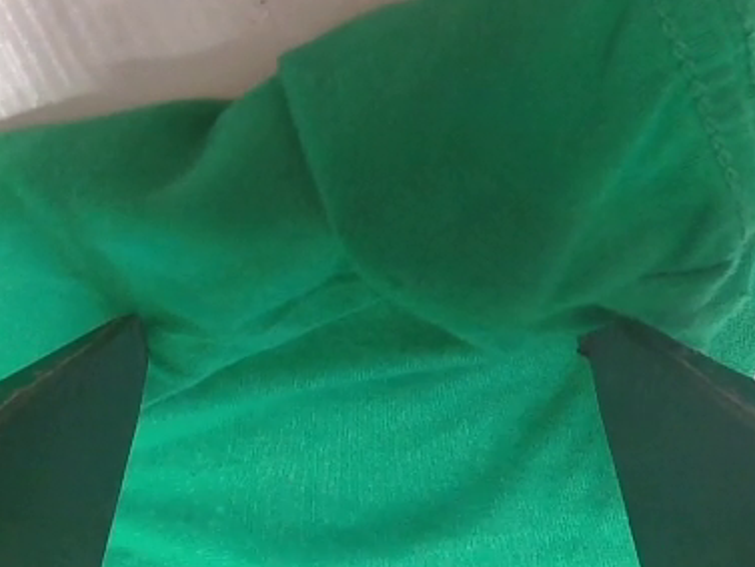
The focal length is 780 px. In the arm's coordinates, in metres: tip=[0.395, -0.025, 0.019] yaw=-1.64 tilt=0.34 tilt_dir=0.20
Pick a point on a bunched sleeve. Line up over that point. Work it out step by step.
Bunched sleeve: pixel (533, 149)
Spot straight below the gripper: (377, 322)
Offset right in the picture ≈ 0.025 m
Offset up in the picture ≈ 0.038 m
Picture right, in the arm's axes = (cos(yaw), sin(yaw)) = (cos(-1.64), sin(-1.64)) = (-0.069, -0.998)
Picture up, in the arm's axes = (-sin(yaw), cos(yaw)) = (0.998, -0.069)
Move = offset right × picture right + offset up × picture up = 0.025 × (-0.069, -0.998) + 0.038 × (0.998, -0.069) = (0.036, -0.028) m
Target = tip + move = (0.395, -0.025) + (0.036, -0.028) = (0.431, -0.053) m
Length of the move = √(0.036² + (-0.028)²) = 0.046 m
Lined up before moving (within 0.02 m)? 0.046 ≥ 0.02, so no
